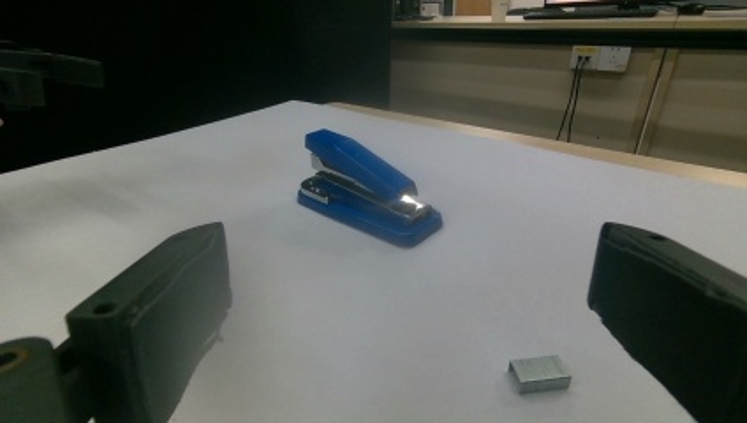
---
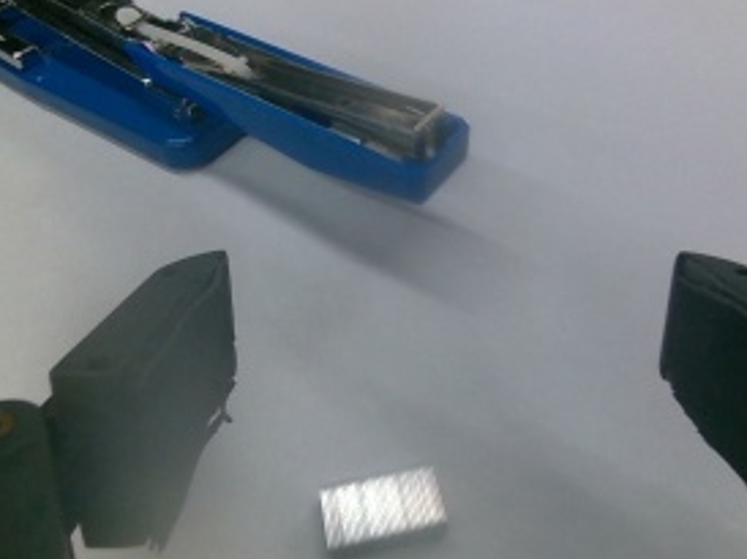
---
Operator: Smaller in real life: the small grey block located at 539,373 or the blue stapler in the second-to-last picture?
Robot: The small grey block.
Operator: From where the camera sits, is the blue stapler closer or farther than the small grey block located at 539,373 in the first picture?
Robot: Farther.
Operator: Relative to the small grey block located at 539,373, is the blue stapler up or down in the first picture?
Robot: Up.
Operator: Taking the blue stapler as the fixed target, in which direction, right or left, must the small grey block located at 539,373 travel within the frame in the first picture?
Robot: Left.
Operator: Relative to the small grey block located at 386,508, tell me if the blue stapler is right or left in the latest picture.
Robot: Left.
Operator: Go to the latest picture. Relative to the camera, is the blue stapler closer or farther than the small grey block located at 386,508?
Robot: Farther.
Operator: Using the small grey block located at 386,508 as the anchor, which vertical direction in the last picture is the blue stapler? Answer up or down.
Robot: Up.
